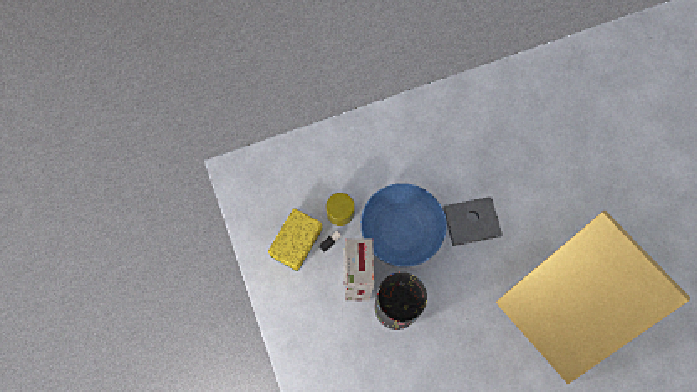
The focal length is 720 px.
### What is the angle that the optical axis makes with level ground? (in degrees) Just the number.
73

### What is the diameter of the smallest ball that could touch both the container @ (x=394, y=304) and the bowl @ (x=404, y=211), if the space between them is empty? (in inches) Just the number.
0.9

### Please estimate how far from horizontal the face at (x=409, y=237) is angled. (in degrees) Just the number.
2

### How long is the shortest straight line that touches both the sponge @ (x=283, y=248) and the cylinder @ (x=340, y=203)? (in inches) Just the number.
0.7

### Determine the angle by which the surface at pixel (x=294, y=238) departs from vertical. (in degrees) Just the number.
90

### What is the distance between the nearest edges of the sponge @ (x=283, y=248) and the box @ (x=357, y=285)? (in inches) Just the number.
2.4

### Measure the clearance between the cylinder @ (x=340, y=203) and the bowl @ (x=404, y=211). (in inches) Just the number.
0.6

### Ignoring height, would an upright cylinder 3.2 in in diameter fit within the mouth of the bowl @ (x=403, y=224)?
Yes

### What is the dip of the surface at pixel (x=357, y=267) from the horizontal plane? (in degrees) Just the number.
0

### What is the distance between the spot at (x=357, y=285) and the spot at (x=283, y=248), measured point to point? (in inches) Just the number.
7.1

